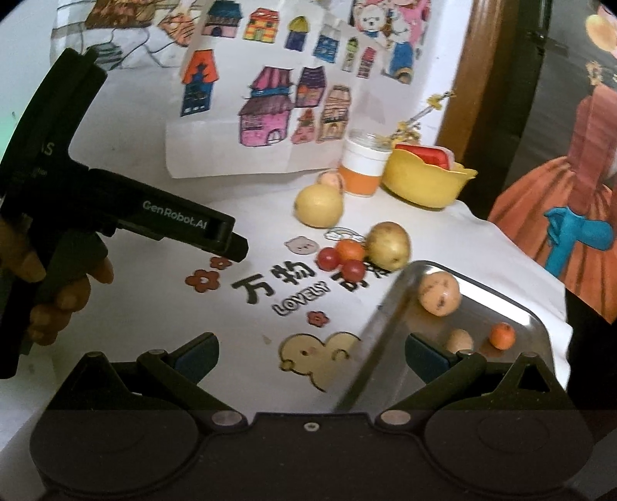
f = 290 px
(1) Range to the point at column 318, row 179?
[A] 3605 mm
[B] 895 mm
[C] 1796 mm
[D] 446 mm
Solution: D
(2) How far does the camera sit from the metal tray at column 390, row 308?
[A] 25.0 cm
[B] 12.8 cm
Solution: A
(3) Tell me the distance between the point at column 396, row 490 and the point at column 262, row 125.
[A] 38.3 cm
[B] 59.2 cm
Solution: A
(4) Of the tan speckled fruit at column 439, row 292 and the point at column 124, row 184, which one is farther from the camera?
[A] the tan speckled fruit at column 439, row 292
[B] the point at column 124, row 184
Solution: A
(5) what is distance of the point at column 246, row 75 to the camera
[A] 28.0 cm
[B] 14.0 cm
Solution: A
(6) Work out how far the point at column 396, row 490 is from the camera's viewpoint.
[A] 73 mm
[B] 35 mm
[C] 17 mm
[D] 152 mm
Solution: B
